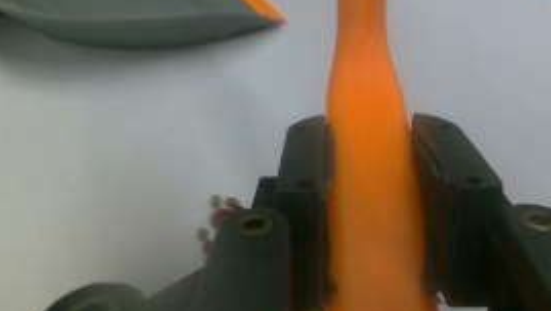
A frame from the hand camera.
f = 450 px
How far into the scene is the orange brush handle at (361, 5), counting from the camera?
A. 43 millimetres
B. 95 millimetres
B
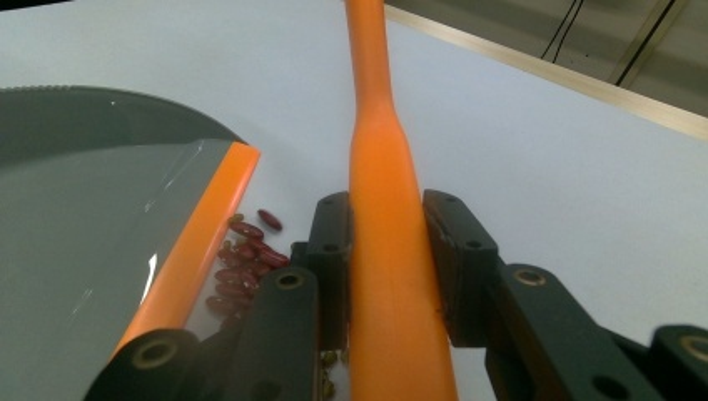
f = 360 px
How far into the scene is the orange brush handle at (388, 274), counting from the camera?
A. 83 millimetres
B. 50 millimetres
A
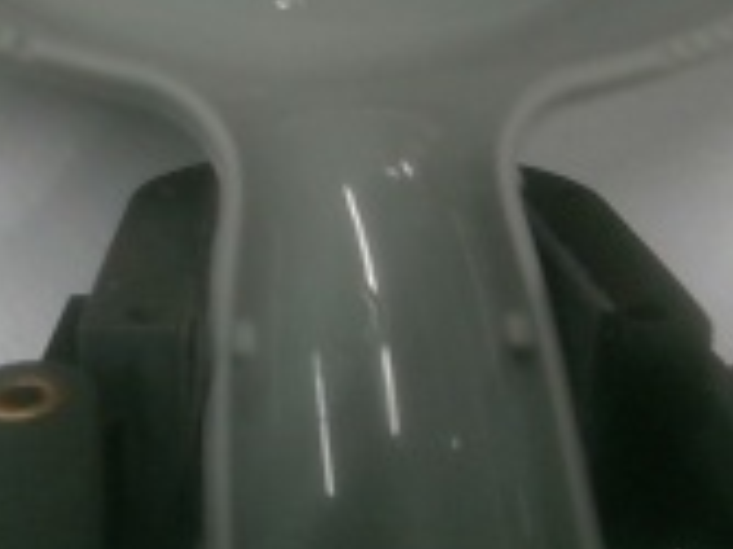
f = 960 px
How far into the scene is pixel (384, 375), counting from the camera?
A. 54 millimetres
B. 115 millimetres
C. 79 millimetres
C
